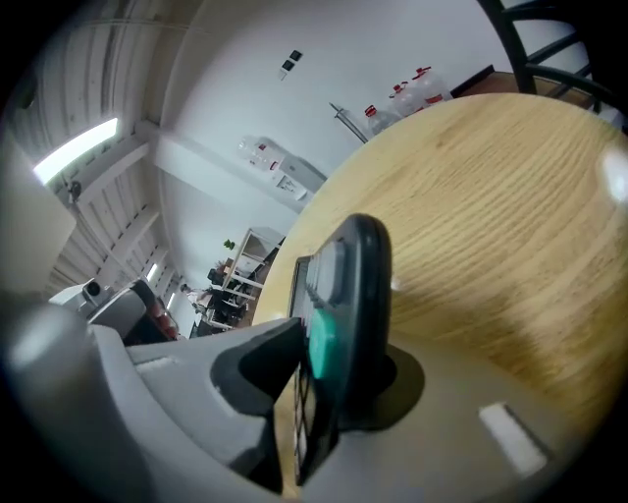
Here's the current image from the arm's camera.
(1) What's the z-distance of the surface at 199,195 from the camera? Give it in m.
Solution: Maybe 1.921 metres.
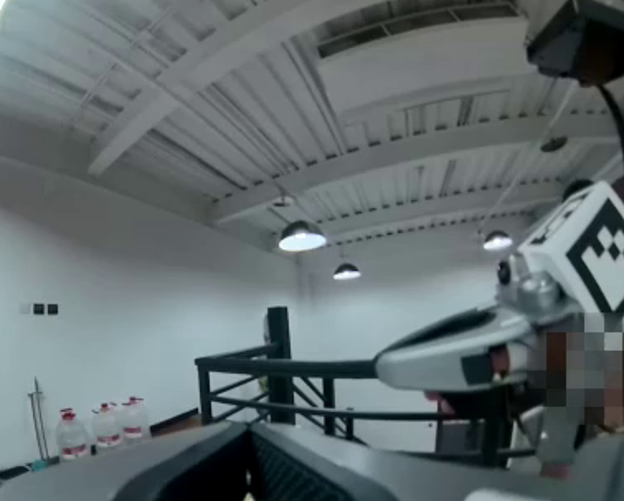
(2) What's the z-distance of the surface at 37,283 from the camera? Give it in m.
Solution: Maybe 1.157 metres.
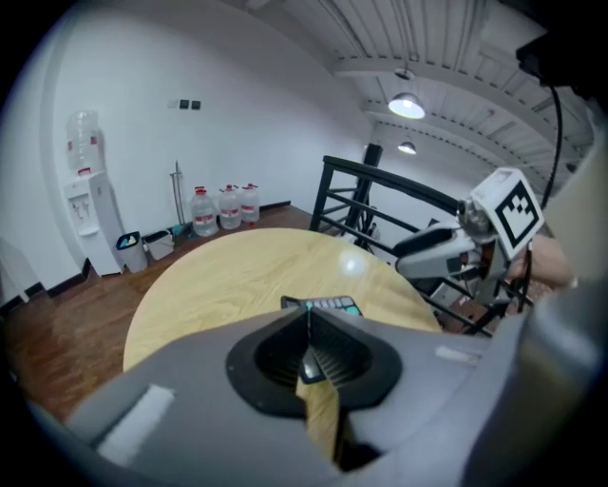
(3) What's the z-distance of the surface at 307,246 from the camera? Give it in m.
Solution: Maybe 0.374 metres.
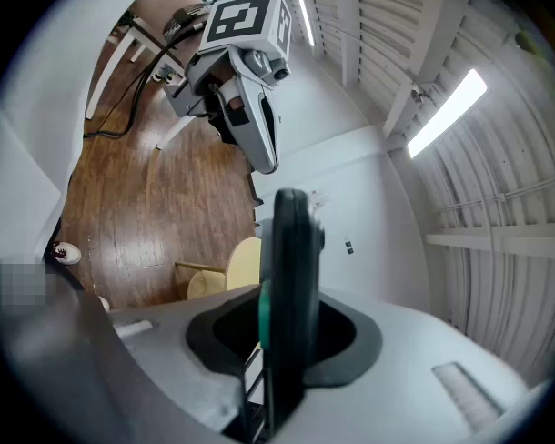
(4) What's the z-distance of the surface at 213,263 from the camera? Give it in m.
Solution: Maybe 1.304 metres.
